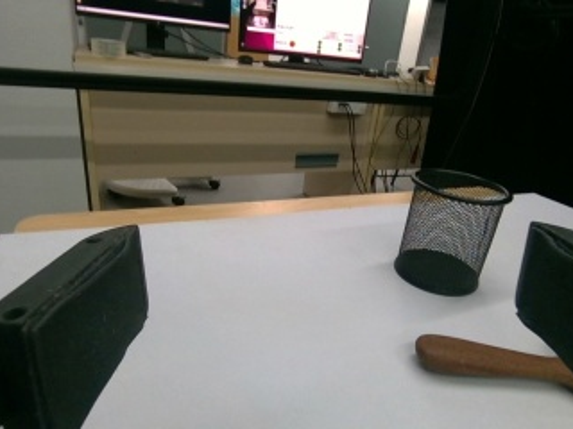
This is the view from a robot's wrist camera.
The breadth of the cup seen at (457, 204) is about 7.4 centimeters.
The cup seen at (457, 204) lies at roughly 32.9 centimeters from the camera.
